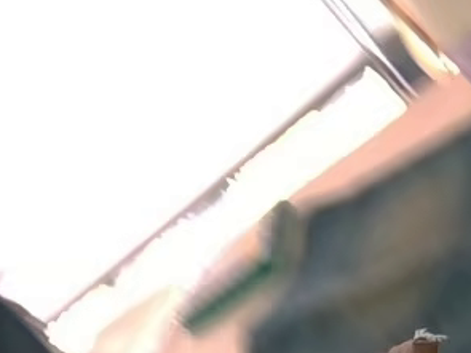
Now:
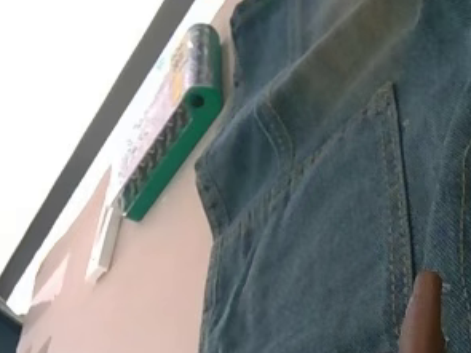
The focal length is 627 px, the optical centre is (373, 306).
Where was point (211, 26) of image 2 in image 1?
[290, 202]
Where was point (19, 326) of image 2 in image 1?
out of view
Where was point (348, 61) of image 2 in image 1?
[375, 311]
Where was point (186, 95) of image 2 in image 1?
[258, 261]
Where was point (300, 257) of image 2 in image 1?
out of view
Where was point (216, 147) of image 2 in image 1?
[270, 324]
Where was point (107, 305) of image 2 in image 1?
out of view
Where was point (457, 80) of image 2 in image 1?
out of view
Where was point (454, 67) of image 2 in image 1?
out of view
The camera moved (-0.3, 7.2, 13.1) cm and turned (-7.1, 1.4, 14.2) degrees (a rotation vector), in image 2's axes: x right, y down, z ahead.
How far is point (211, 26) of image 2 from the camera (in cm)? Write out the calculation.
In image 1: (290, 202)
Lens distortion: small
Without the rotation = (290, 202) rotated by (7.1, -1.4, -14.2) degrees = (239, 147)
Shift in y = 147 − 26 = 121 px
Pixels from centre = 147 − 306 = -159 px
Depth = (focal length × move down − pixels from centre × move ahead) ÷ shift = (627 × 7.2 − (-159) × 13.1) ÷ 121 = (4514.4 − (-2082.9)) ÷ 121 = 6597.3 ÷ 121 = 54.5 cm
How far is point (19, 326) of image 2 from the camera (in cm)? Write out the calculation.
In image 1: out of view, so can't triangulate
Estimated depth ≈ 87.7 cm
